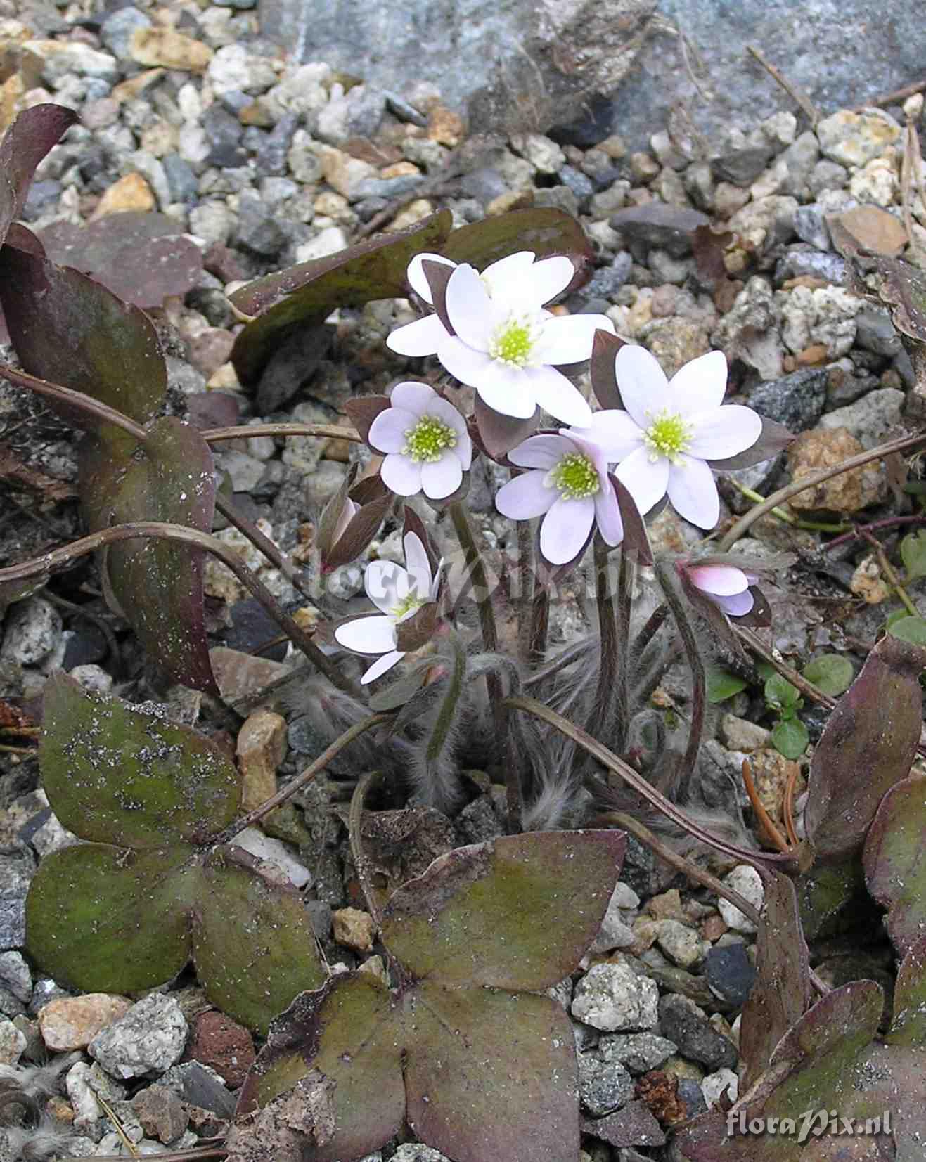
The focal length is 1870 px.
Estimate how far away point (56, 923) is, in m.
0.260
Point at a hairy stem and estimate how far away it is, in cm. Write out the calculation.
Pixel: (642, 786)
Opposite edges: (510, 697), (796, 867)
Size in the image = sqrt((796 - 510)^2 + (867 - 697)^2) = 333 px
Real size: about 4.6 cm
Depth = focal length * real size / size in the image = 1870 * 4.6 / 333 = 25.8 cm
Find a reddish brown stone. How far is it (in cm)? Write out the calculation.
Pixel: (222, 1047)
Opposite edges: (197, 1018), (244, 1077)
Size in the image = sqrt((244 - 197)^2 + (1077 - 1018)^2) = 75 px
Real size: about 1.1 cm
Depth = focal length * real size / size in the image = 1870 * 1.1 / 75 = 27.4 cm
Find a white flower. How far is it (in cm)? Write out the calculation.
Pixel: (507, 334)
Opposite edges: (409, 281), (590, 411)
Size in the image = sqrt((590 - 409)^2 + (411 - 281)^2) = 223 px
Real size: about 2.8 cm
Depth = focal length * real size / size in the image = 1870 * 2.8 / 223 = 23.5 cm
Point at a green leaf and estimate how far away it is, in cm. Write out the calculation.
Pixel: (155, 866)
Opposite edges: (46, 685), (263, 1030)
Size in the image = sqrt((263 - 46)^2 + (1030 - 685)^2) = 408 px
Real size: about 5.7 cm
Depth = focal length * real size / size in the image = 1870 * 5.7 / 408 = 26.1 cm
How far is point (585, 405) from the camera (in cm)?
23.6
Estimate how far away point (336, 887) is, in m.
0.283
